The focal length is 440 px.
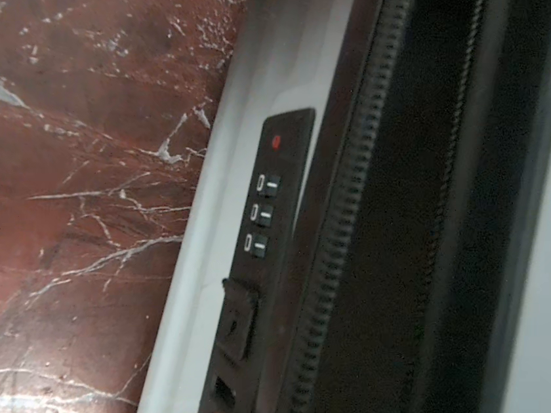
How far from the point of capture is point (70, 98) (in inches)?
6.28

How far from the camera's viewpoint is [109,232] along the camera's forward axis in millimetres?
172

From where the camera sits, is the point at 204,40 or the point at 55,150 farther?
the point at 204,40

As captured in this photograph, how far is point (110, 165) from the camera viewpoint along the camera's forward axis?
0.169 m

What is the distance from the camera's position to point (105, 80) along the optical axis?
0.165m

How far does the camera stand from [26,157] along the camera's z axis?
0.504 ft

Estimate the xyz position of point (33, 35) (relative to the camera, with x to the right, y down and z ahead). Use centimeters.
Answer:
(-8.6, -5.7, 15.1)

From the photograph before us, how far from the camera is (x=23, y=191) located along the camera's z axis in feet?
0.505

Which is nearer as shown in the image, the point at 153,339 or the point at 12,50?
the point at 12,50

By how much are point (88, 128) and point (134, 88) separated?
23 mm

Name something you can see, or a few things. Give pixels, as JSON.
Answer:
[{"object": "black combination lock", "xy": [263, 214]}, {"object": "zipper", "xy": [346, 214]}]

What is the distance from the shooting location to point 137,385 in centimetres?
18.3

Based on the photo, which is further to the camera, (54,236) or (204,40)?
(204,40)

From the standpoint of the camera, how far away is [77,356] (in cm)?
16.9

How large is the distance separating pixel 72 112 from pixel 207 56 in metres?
0.060

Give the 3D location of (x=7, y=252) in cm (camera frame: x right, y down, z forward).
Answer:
(-9.4, 1.5, 15.3)

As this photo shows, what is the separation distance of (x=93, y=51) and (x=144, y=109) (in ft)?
0.090
